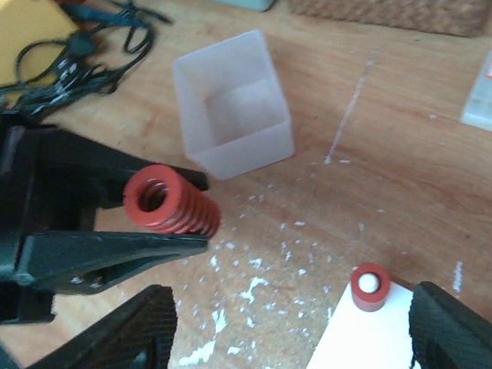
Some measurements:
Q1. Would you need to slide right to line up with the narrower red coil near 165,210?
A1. no

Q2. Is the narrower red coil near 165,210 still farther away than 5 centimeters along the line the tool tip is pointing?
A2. yes

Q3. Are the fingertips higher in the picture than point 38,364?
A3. yes

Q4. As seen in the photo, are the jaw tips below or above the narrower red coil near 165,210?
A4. below

